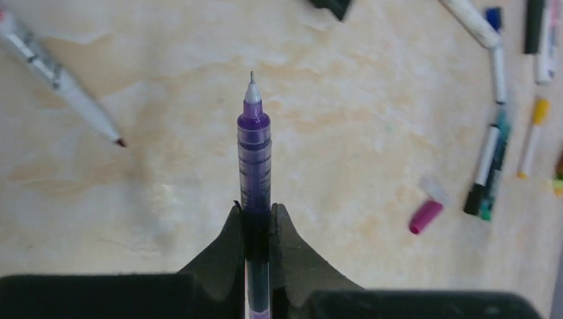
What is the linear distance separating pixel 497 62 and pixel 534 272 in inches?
14.38

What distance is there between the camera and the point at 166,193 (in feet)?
0.63

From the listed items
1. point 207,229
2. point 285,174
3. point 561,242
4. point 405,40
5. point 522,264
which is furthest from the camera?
point 561,242

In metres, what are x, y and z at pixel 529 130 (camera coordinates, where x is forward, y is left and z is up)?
(0.505, -0.326, 0.038)

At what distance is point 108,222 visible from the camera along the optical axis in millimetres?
174

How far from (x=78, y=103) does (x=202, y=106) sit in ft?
0.21

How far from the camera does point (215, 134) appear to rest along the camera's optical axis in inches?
8.14

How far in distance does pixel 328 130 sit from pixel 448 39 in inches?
6.91

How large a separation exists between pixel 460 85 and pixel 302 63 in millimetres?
211

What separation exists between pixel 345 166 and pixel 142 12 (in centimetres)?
17.1

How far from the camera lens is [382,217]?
1.036ft

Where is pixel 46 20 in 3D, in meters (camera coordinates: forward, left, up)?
(0.150, 0.098, 0.058)

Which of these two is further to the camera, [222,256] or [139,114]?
[139,114]

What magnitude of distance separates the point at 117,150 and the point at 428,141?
275mm

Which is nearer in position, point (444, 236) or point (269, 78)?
point (269, 78)

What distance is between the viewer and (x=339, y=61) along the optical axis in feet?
0.86

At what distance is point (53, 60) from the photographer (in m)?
0.15

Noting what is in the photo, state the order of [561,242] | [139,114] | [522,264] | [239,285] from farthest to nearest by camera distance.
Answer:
[561,242] > [522,264] > [139,114] > [239,285]

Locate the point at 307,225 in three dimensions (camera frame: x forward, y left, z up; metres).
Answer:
(0.260, -0.017, -0.046)

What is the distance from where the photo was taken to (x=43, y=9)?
0.487ft

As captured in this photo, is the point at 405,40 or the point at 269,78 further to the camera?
the point at 405,40

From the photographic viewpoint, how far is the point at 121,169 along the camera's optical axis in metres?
0.17

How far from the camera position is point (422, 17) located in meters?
0.32
